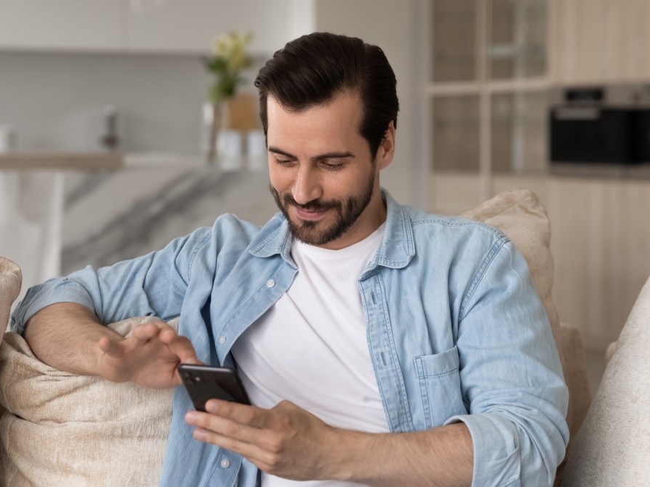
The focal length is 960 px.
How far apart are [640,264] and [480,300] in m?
3.13

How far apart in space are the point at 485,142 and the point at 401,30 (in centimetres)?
96

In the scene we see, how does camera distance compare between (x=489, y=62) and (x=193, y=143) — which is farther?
(x=193, y=143)

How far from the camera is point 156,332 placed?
1286mm

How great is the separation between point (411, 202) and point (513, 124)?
935 millimetres

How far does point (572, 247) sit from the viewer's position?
4.64 m

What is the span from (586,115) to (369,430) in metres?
3.43

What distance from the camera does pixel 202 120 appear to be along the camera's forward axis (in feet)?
20.1

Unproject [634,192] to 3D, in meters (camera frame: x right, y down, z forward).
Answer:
(1.40, -0.23, 4.33)

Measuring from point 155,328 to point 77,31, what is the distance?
455 cm

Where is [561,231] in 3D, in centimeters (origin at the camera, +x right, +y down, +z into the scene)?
(115, -6, 469)

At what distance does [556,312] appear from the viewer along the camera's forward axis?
171 centimetres

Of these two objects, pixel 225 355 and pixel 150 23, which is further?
pixel 150 23

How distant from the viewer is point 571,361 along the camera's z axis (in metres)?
1.93

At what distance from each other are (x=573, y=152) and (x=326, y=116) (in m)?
3.43

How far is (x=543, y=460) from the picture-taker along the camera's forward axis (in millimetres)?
1290

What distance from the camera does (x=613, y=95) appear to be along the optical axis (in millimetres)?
4430

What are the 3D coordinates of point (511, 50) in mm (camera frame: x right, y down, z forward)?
(986, -1025, 5082)

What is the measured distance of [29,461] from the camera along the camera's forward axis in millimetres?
1433

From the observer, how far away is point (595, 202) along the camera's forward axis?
178 inches

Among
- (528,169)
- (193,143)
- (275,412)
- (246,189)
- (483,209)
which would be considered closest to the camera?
(275,412)

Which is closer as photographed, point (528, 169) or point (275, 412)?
point (275, 412)

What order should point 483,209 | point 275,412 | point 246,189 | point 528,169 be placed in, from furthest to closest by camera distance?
point 528,169, point 246,189, point 483,209, point 275,412
